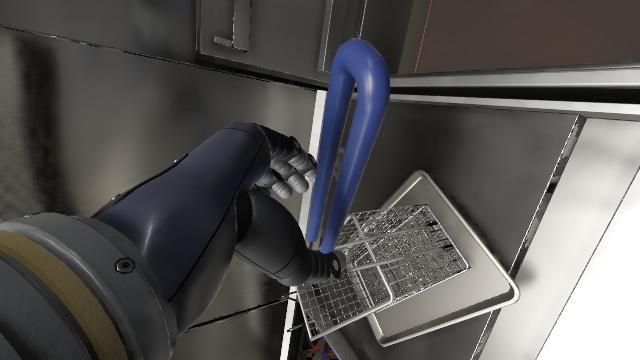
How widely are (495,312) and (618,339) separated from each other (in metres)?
0.15

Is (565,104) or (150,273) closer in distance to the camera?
(150,273)

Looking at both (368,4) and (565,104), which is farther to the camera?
(368,4)

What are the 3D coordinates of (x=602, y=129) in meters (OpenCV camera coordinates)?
(0.374, -0.067, 0.315)

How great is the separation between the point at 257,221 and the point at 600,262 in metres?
0.41

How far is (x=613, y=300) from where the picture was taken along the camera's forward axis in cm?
27.5

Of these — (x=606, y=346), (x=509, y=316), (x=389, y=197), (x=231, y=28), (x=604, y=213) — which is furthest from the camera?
(x=389, y=197)

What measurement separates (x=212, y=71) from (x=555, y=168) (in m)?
0.66

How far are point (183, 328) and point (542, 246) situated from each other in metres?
0.49

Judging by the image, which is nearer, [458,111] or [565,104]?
[565,104]

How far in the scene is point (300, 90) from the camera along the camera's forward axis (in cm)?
67.3

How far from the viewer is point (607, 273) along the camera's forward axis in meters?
0.28

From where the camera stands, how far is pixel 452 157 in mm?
454

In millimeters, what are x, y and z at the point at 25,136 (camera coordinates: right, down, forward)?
(-540, -80, 436)

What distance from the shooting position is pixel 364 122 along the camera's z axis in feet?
0.30

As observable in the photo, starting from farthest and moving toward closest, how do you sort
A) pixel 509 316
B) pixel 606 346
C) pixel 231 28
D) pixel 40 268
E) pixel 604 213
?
1. pixel 231 28
2. pixel 509 316
3. pixel 604 213
4. pixel 606 346
5. pixel 40 268

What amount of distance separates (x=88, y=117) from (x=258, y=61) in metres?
0.35

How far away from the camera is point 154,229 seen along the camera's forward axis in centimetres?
6.6

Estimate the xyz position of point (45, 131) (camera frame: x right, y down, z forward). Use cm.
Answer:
(-51.6, -9.1, 44.6)

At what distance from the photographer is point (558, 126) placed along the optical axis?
329mm

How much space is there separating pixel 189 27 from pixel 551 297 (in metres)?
0.96

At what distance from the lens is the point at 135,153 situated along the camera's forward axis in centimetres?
52.6

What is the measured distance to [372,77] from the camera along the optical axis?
8.3 cm
